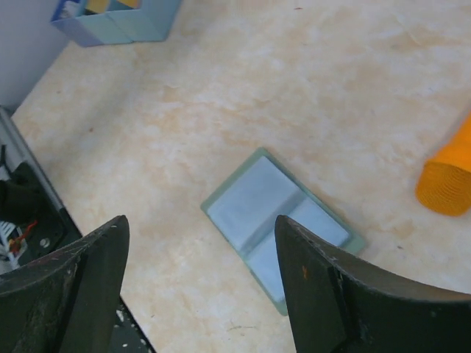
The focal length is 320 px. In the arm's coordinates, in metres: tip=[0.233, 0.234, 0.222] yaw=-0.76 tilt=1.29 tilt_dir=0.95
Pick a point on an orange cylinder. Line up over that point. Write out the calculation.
Orange cylinder: pixel (458, 170)
Where the gripper would land: (293, 270)
Gap right in the picture ≈ 0.147 m
Gap up in the picture ≈ 0.063 m
Picture right, in the arm's axes = (cos(yaw), sin(yaw)) = (cos(-0.76), sin(-0.76)) = (0.725, -0.689)
Picture up, in the arm's axes = (-sin(yaw), cos(yaw)) = (0.689, 0.725)
Move = gap right · picture right + gap up · picture up = 0.147 · (0.725, -0.689) + 0.063 · (0.689, 0.725) = (0.150, -0.056) m
Target = tip + move = (0.233, 0.234) + (0.150, -0.056) = (0.383, 0.178) m
Length of the move = √(0.150² + (-0.056)²) = 0.160 m
Lined up before the move (within 0.02 m)? 0.160 ≥ 0.02, so no
